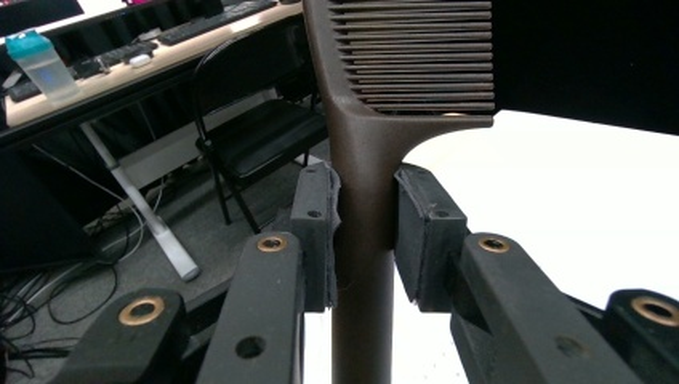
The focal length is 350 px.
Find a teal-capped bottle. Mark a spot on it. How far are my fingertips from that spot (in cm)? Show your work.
Where the fingertips would meet: pixel (370, 198), depth ≈ 11.2 cm
Teal-capped bottle: pixel (31, 52), depth ≈ 78.2 cm
Forward = object depth - fingertip depth = 78.2 - 11.2 = 67.0 cm
Right of the fingertips ≈ -70.8 cm
Down from the fingertips ≈ -32.0 cm
Distance = sqrt(forward^2 + right^2 + down^2) = sqrt(67.0^2 + (-70.8)^2 + (-32.0)^2) = 102.6 cm
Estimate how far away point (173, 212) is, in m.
1.698
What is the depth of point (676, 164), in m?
0.379
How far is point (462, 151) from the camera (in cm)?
47.8
